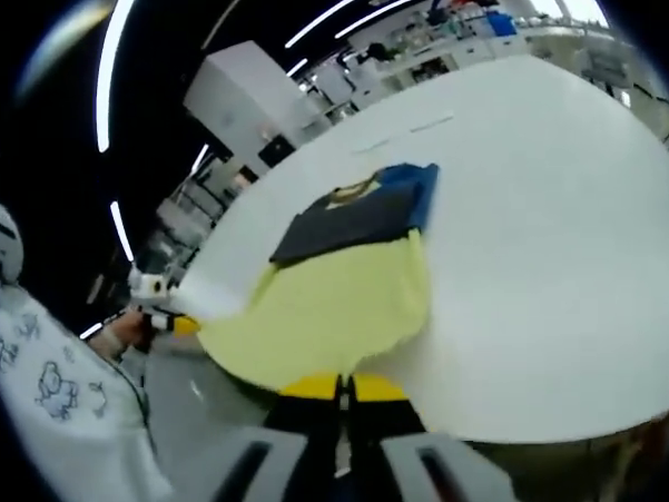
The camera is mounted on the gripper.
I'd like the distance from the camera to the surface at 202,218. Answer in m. Around 5.497 m
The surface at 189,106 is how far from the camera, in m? Around 2.627 m
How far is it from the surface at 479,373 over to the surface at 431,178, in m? Around 0.274 m
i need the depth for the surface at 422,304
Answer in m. Around 0.198 m
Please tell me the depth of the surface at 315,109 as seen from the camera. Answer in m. Around 2.466 m
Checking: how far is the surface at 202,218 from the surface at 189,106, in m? Around 3.431 m
